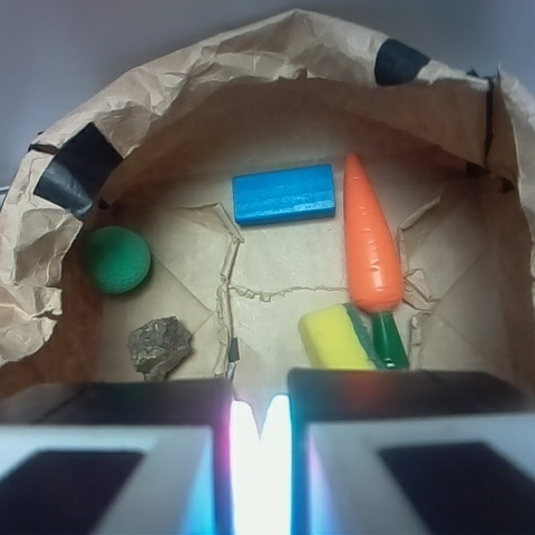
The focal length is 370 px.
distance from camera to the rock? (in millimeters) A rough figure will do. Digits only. 224
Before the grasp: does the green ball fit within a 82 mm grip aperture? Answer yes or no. Yes
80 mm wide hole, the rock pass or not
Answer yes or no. Yes
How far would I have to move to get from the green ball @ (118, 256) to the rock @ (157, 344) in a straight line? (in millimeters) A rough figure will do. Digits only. 61
